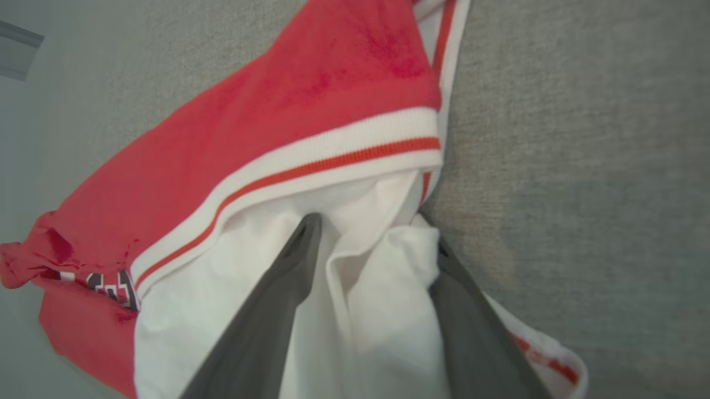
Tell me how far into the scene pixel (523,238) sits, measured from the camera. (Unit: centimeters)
8 centimeters
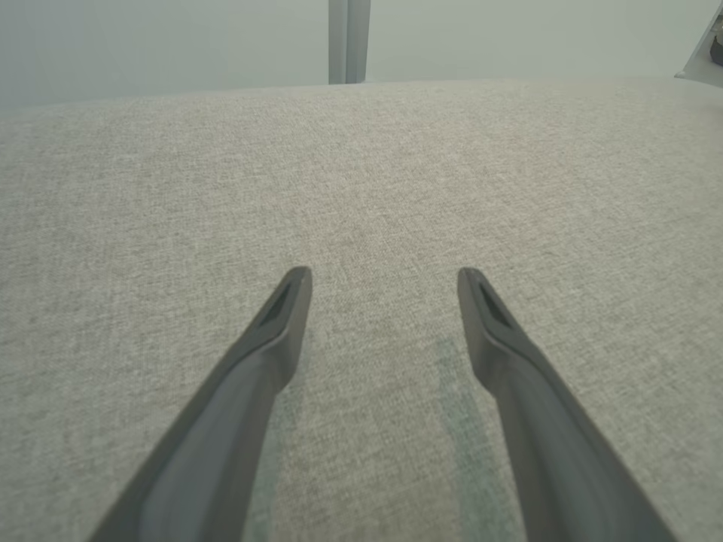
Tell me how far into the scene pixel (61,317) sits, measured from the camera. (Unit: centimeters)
11 centimeters
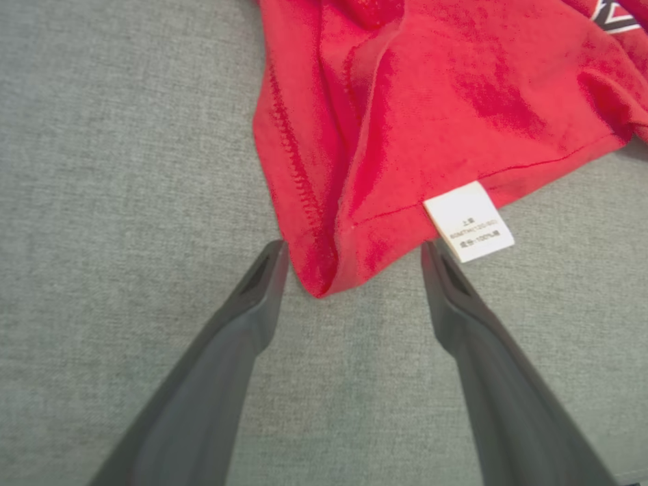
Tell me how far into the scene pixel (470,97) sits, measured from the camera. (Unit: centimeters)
15 centimeters
